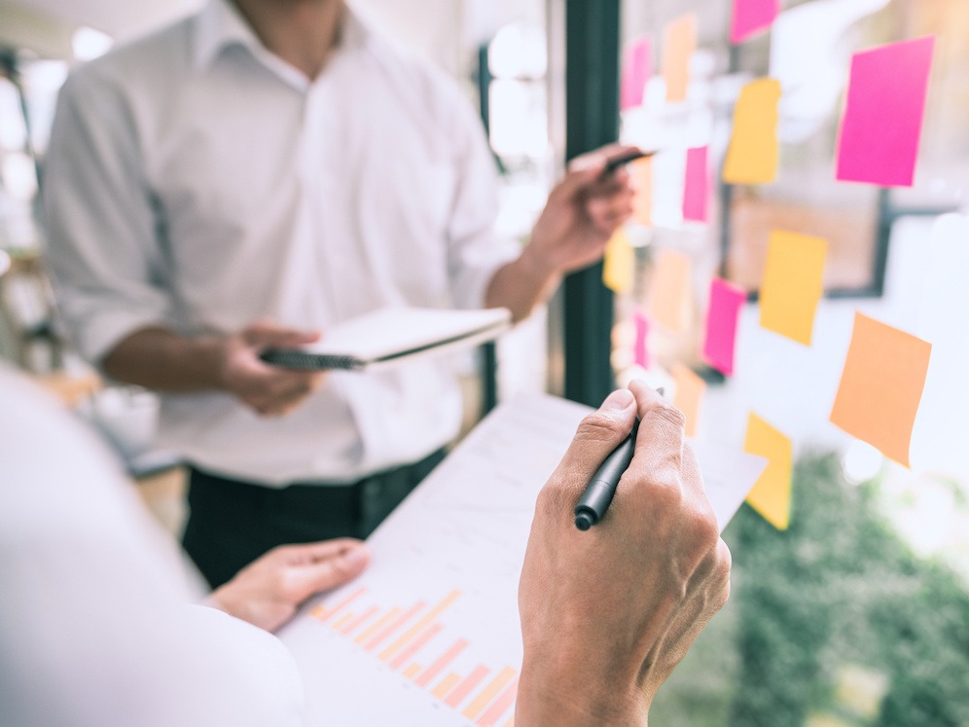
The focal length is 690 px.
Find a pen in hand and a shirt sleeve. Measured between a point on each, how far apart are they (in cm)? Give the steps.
Pen in hand: at (606, 482), depth ≈ 32.8 cm
Shirt sleeve: at (101, 219), depth ≈ 72.6 cm
Gap across the image ≈ 53.5 cm
Depth gap = 72.6 - 32.8 = 39.8 cm
Total distance = √(gap across the image² + depth gap²) = √(53.5² + 39.8²) = 66.7 cm
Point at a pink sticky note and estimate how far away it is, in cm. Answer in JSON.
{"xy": [885, 114], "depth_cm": 42.8}
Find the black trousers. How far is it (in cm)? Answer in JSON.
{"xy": [284, 515], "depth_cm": 78.3}
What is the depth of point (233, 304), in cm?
76.0
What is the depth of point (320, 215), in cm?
76.4
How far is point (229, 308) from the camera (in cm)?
76.2
